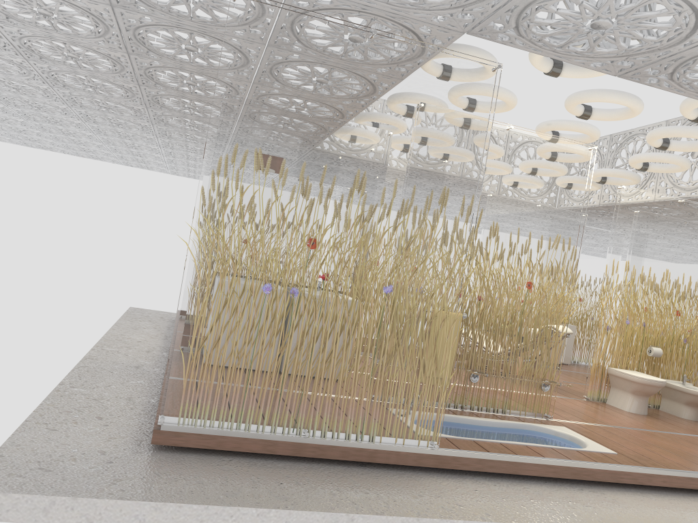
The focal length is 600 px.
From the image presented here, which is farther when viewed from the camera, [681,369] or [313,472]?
[681,369]

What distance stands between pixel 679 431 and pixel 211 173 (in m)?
5.45

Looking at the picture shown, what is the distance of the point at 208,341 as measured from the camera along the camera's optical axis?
3.60m

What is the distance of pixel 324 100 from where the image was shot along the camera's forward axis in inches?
147

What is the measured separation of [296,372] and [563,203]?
10.5 ft

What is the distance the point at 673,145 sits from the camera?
6754 mm

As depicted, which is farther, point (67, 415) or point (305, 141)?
point (67, 415)

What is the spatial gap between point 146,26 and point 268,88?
2.03 metres

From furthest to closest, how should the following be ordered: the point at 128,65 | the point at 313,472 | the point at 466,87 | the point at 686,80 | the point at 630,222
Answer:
1. the point at 630,222
2. the point at 128,65
3. the point at 686,80
4. the point at 466,87
5. the point at 313,472

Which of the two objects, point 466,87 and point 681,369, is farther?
point 681,369

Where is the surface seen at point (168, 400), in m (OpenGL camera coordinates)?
(-1.06, -0.82, -3.56)

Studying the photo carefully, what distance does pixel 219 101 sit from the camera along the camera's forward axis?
357cm

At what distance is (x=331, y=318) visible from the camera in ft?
12.4

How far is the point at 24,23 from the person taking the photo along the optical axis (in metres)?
5.48

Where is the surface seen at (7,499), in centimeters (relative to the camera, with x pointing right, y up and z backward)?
(-155, -108, -274)

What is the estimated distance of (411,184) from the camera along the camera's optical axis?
3889 mm

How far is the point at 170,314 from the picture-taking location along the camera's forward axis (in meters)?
9.93

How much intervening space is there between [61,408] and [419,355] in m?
2.44

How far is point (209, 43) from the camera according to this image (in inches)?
203

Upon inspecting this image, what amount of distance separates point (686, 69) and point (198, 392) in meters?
3.85

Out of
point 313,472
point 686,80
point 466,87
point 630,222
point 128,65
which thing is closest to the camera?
point 313,472

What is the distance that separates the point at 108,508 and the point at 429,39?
354 centimetres

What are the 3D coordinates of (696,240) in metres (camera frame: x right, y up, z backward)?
(4.32, 0.27, -7.50)
